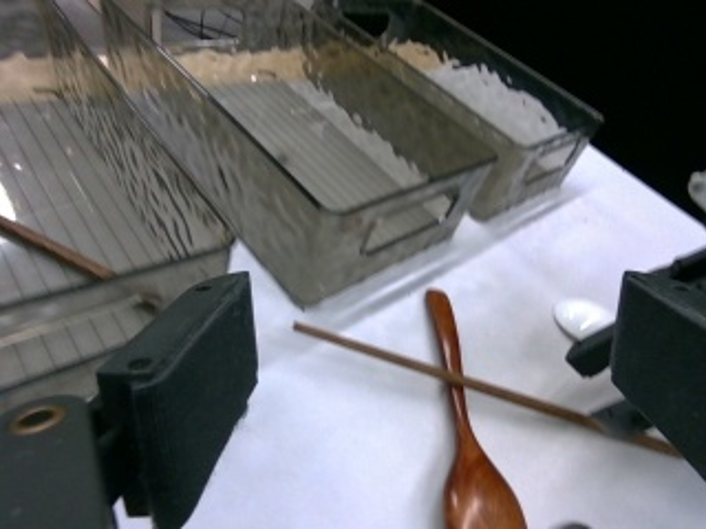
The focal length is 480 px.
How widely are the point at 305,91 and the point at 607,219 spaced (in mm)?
320

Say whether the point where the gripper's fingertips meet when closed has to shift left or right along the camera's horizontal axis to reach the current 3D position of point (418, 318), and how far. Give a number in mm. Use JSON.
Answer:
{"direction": "right", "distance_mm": 22}

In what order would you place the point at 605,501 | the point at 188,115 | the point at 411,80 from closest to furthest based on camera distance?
the point at 605,501, the point at 188,115, the point at 411,80

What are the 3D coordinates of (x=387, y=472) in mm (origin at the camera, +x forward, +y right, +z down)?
(230, 17, 101)

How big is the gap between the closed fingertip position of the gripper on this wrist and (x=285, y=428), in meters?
0.151

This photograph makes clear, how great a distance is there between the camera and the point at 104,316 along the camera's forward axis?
0.814ft

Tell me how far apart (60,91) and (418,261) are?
282 millimetres

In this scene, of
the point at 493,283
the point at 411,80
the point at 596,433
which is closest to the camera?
the point at 596,433

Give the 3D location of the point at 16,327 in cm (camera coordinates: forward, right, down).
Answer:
(16.6, -10.9, 2.0)

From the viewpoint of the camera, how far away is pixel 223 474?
0.701 feet

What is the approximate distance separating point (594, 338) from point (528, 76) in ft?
1.042

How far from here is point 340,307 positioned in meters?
0.294

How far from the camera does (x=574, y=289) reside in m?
0.365

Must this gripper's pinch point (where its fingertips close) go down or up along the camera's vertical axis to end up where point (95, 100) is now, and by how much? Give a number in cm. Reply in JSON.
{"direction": "up", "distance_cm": 10.5}

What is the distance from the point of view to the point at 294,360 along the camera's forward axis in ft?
0.859

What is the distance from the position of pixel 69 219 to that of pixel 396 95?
236 millimetres

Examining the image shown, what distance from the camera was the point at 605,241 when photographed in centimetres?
42.5

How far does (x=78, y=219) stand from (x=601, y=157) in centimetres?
53.3

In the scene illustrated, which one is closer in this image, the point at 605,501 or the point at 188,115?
the point at 605,501

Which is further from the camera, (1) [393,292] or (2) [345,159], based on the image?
(2) [345,159]

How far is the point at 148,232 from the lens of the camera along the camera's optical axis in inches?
11.59

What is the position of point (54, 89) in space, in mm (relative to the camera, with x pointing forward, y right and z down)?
(362, -213, -126)

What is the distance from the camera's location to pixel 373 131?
15.82 inches

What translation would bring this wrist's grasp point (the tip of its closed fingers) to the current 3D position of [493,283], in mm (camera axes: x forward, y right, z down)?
(234, 84, 6)

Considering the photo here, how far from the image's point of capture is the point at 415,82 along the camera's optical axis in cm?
39.0

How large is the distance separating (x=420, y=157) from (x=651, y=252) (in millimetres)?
251

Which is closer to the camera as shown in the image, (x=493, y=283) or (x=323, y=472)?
(x=323, y=472)
